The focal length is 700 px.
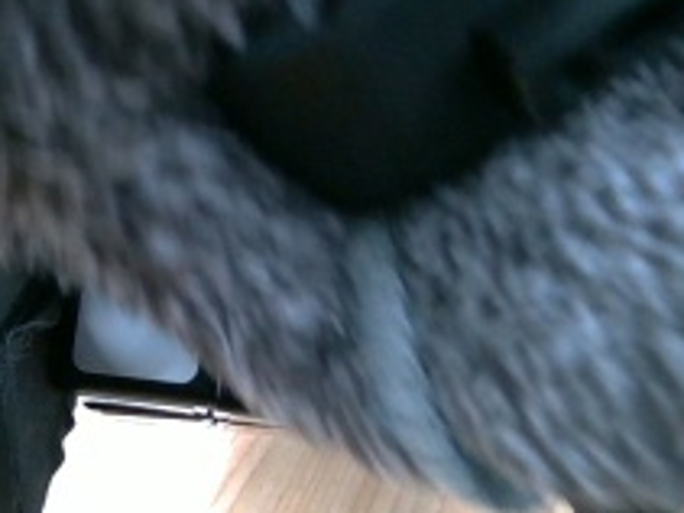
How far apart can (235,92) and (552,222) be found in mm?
21

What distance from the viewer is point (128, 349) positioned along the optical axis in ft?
0.325

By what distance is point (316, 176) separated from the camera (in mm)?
50

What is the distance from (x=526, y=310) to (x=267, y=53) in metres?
0.022

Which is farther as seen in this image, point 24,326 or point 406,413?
point 24,326

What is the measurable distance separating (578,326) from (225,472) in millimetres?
135

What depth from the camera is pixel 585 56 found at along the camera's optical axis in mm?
47

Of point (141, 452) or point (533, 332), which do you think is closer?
point (533, 332)

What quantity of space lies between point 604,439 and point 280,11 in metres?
0.032

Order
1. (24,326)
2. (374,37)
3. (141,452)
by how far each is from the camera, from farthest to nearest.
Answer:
1. (141,452)
2. (24,326)
3. (374,37)

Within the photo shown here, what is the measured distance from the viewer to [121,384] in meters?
0.099

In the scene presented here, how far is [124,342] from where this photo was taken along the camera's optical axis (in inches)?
3.90

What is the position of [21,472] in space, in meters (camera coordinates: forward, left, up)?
(0.085, 0.041, -0.028)

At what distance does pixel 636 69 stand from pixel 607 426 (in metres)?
0.022

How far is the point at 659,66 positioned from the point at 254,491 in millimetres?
139

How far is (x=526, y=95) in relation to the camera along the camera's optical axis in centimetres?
4.5

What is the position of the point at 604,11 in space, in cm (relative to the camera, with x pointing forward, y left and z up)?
(4.4, -1.5, 1.4)

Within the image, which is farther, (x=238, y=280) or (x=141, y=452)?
(x=141, y=452)

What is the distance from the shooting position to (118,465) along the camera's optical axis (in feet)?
0.540

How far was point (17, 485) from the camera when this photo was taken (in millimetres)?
85

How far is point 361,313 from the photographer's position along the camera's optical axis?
54 mm

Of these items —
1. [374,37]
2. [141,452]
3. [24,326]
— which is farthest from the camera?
[141,452]

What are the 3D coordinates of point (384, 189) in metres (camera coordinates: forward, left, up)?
(0.048, -0.003, 0.004)
